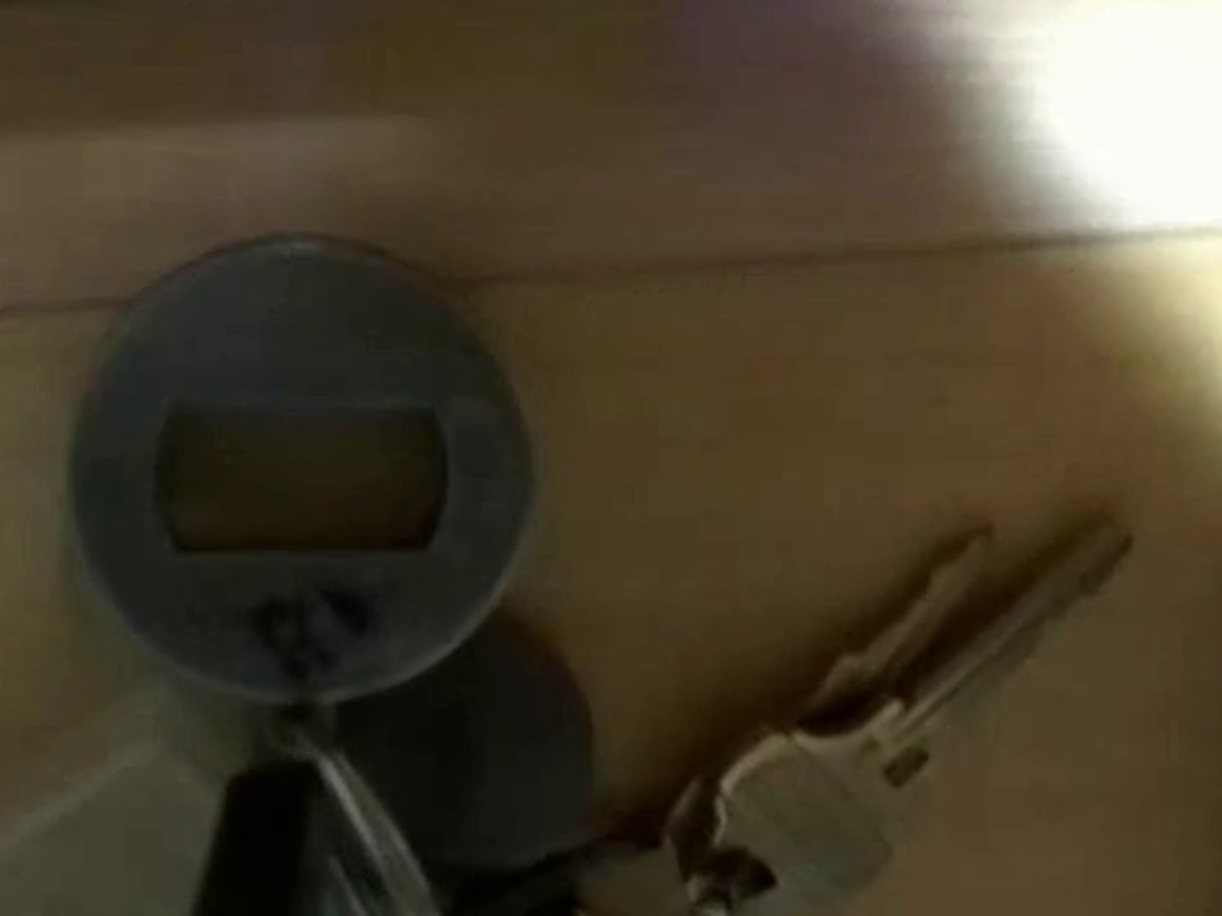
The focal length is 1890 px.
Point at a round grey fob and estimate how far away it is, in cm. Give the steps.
Location: (299, 322)
Edge pixels: (95, 371), (507, 577)
Size in pixels = √((507 - 95)² + (577 - 371)²) = 461 px
True size ≈ 4.6 cm
Distance = focal length · true size / size in pixels = 1890 · 4.6 / 461 = 18.9 cm
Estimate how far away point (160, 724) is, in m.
0.20
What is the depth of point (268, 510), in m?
0.19
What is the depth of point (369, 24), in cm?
17.6
